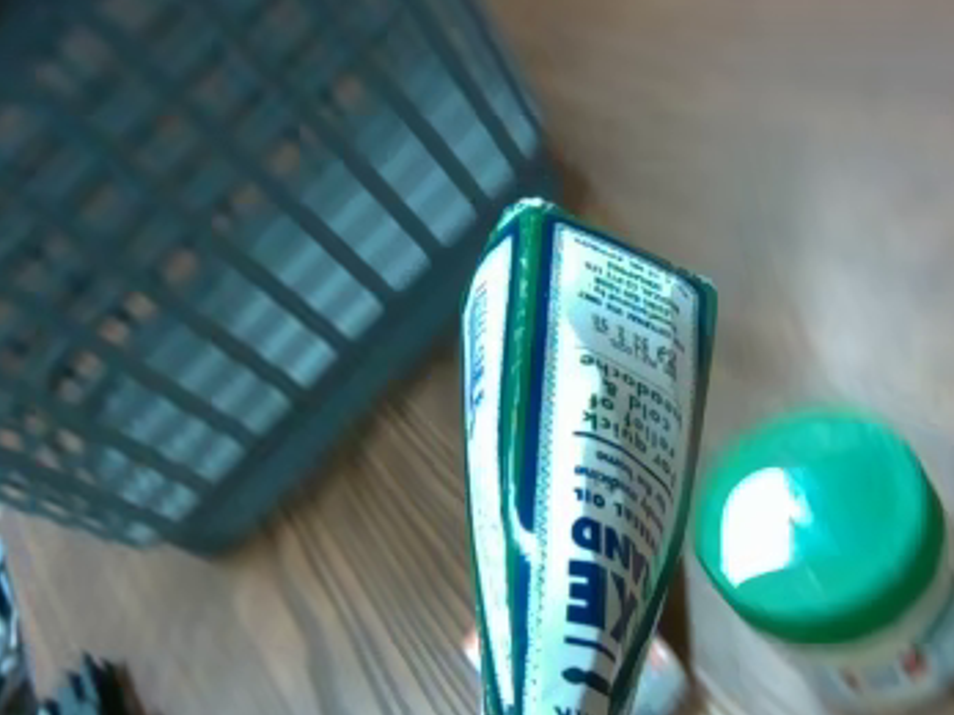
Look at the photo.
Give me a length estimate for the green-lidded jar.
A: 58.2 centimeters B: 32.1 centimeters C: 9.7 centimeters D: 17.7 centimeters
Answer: C
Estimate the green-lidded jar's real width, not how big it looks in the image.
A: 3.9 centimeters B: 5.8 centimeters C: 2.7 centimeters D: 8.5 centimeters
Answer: B
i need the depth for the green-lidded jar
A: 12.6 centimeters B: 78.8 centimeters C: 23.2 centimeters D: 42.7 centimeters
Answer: C
